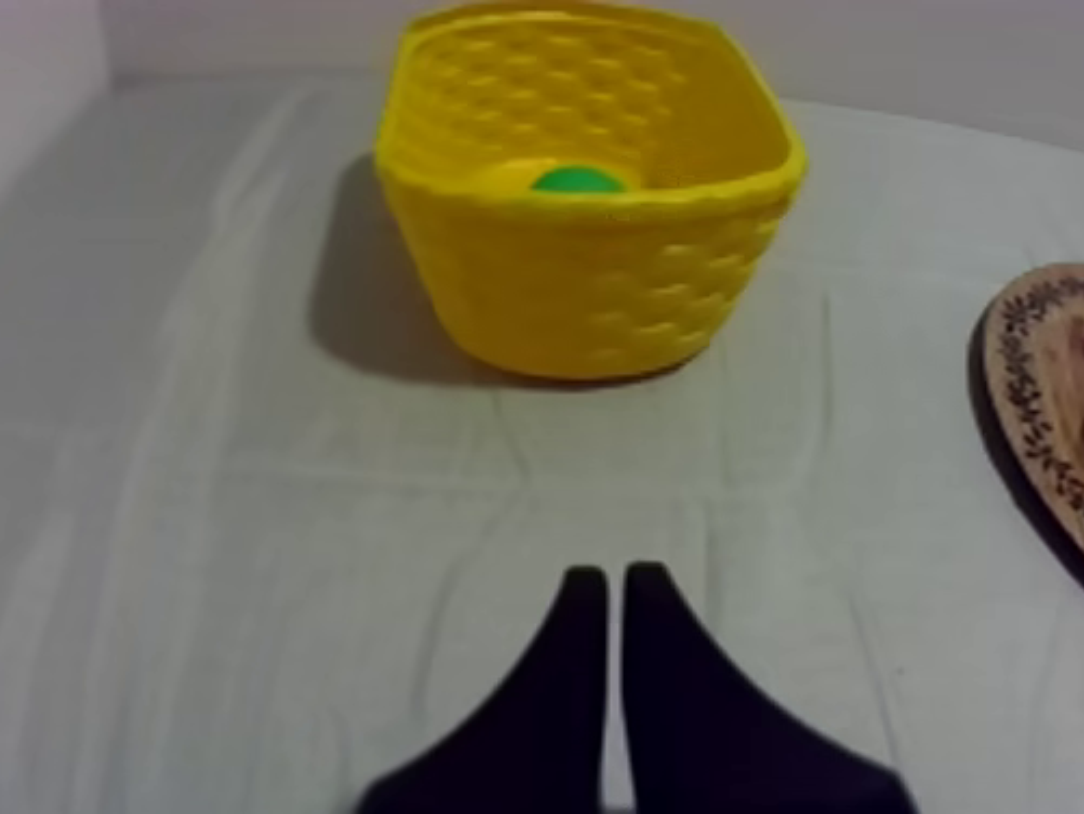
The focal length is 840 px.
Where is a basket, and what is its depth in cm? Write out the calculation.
Pixel: (583, 284)
Edges: (378, 169), (782, 214)
Apparent span = √((782 - 378)² + (214 - 169)²) = 406 px
True span ≈ 17.2 cm
Depth = focal length · true span / apparent span = 840 · 17.2 / 406 = 35.6 cm
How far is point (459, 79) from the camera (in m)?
0.473
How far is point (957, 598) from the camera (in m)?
0.336
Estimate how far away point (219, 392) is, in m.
0.386
